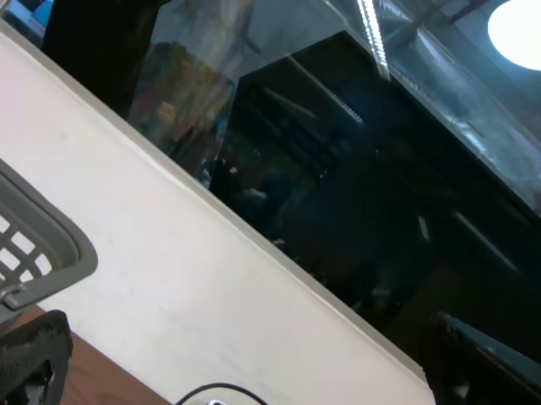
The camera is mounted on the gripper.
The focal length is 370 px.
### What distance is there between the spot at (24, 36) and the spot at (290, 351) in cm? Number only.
81.7

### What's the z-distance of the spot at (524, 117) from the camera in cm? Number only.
249.2

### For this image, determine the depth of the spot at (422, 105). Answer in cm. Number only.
81.0

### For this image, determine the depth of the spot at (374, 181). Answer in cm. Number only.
80.8

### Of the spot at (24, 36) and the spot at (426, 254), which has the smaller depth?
spot at (24, 36)

